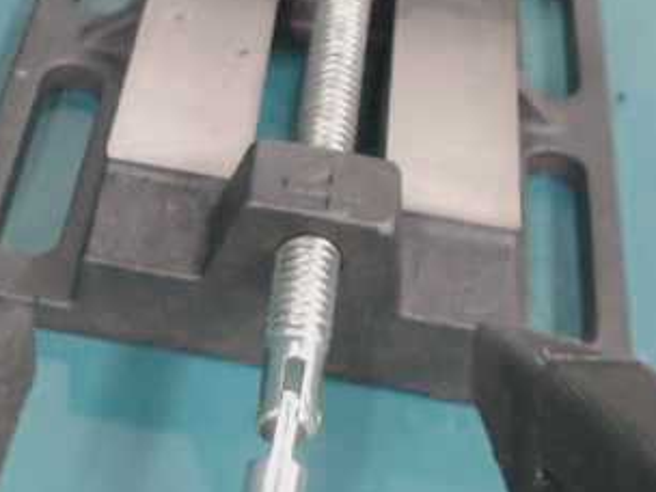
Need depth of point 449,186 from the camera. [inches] 13.2 inches
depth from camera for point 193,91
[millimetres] 341 millimetres
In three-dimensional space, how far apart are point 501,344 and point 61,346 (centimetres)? 18.1 centimetres
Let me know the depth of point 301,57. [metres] 0.400 metres
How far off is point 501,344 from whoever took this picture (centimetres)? 15.6 centimetres
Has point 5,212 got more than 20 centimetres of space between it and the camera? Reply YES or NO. YES
